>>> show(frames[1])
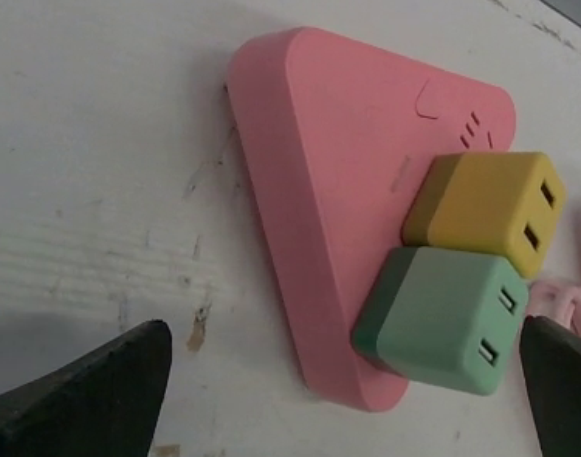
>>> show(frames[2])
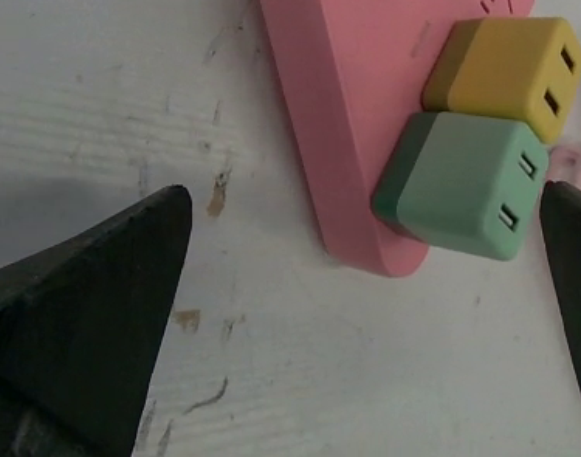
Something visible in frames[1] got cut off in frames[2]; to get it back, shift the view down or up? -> up
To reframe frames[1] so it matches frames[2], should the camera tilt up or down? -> down
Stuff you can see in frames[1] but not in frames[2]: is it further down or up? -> up
